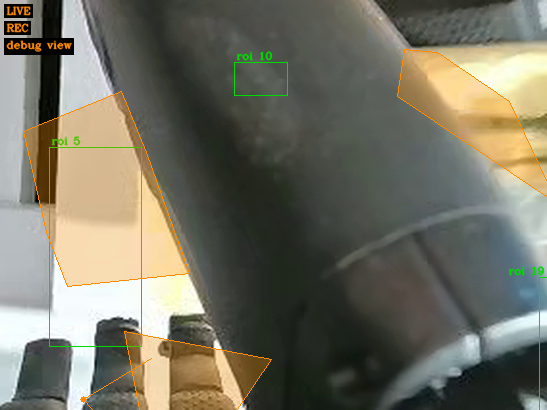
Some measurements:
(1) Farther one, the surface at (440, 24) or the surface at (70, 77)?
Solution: the surface at (70, 77)
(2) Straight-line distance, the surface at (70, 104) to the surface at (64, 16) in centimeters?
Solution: 4.3 cm
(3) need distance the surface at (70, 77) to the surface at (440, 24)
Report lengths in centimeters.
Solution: 16.4 cm
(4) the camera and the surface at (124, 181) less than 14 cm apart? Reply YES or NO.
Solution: NO
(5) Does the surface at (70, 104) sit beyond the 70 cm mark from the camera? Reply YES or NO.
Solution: NO
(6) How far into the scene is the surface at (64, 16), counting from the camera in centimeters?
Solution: 27.3 cm
